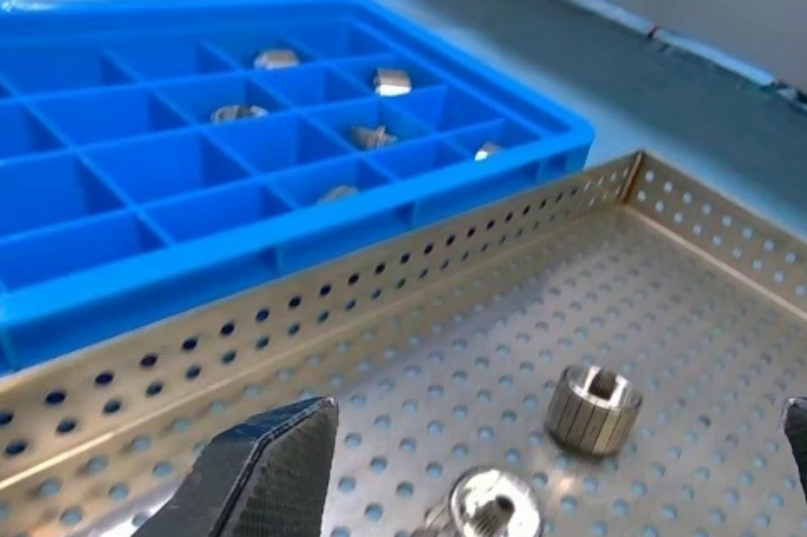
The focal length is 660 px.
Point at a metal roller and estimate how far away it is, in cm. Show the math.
Location: (592, 409)
Edge pixels: (578, 450), (607, 370)
Size in the image = √((607 − 578)² + (450 − 370)²) = 85 px
Physical size ≈ 3.7 cm
Depth = focal length × physical size ÷ size in the image = 660 × 3.7 ÷ 85 = 28.7 cm
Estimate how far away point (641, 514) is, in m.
0.264
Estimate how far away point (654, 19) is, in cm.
77.1
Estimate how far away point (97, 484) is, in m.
0.216
